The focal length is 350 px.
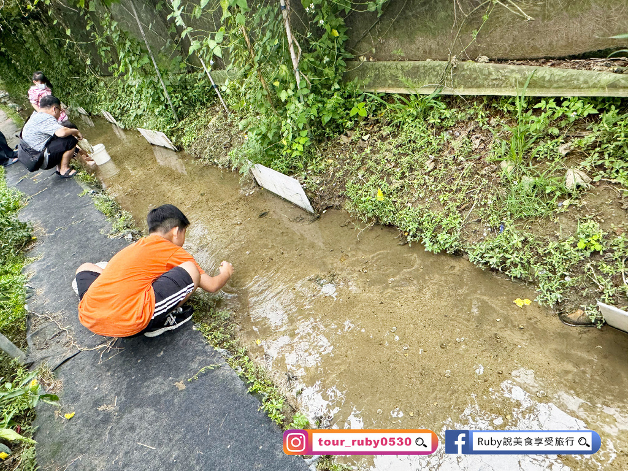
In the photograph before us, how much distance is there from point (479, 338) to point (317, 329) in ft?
3.59

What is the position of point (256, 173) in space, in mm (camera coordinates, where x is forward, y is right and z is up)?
(4141, -674, 724)

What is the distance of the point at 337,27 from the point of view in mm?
3467

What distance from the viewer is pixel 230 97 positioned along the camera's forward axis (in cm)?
471

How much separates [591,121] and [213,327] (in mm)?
3215

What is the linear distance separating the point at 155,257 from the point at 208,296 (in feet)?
2.20

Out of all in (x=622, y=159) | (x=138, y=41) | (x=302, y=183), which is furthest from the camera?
(x=138, y=41)

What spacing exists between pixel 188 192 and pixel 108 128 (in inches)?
173

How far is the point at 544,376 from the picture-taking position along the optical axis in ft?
6.65

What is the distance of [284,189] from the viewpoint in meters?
3.76

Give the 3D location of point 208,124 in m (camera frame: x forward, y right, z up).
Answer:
(5.33, -1.59, 1.68)

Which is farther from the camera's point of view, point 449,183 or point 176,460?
point 449,183

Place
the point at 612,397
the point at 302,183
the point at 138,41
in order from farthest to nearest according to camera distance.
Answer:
the point at 138,41 > the point at 302,183 > the point at 612,397

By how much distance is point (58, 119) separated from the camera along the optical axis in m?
5.67

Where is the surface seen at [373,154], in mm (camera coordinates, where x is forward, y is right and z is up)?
(3484, 591, 797)

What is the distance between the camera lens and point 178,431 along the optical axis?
210 centimetres

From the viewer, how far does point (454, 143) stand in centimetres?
309

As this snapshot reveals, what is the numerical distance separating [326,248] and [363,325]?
908 mm

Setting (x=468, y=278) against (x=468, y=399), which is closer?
(x=468, y=399)

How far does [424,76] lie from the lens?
327 cm

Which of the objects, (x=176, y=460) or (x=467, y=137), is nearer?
(x=176, y=460)

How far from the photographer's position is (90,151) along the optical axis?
607cm

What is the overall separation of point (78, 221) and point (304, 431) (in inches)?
156
